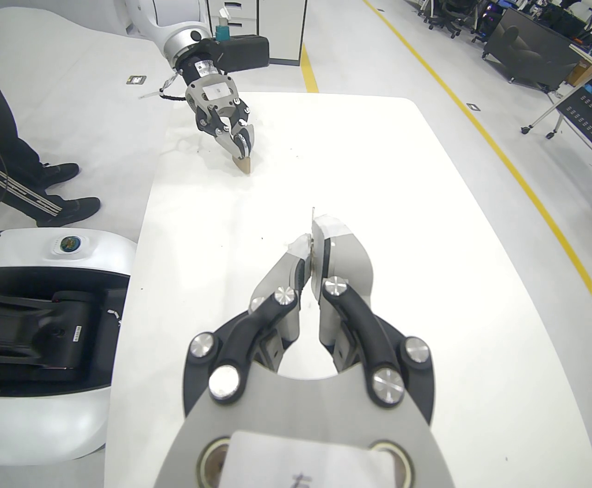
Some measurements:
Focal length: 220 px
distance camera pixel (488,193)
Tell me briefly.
That's 160 cm.
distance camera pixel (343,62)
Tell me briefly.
That's 240 cm.
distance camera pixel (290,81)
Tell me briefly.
That's 203 cm.
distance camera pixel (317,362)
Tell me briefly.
That's 26 cm.
